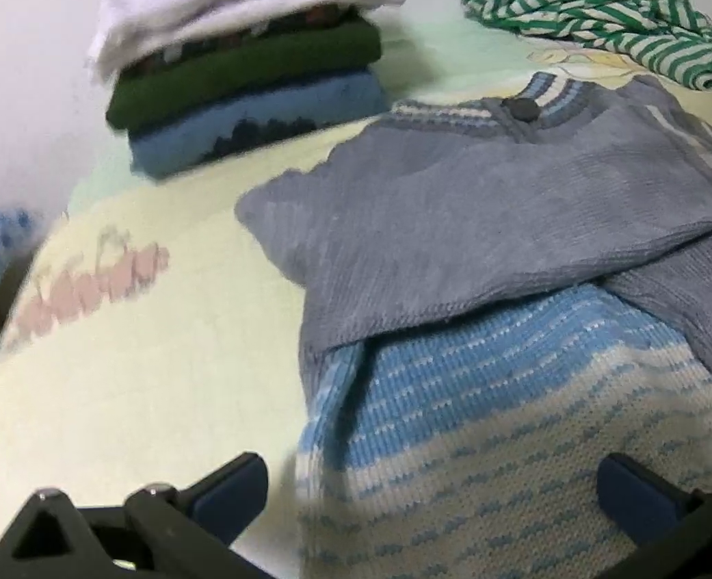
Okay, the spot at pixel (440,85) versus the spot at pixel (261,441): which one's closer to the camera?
spot at pixel (261,441)

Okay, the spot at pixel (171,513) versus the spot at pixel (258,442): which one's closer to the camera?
spot at pixel (171,513)

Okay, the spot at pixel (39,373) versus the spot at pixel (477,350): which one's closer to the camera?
spot at pixel (477,350)

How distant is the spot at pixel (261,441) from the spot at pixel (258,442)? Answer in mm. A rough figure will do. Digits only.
1

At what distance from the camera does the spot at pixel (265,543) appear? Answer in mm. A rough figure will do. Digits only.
146

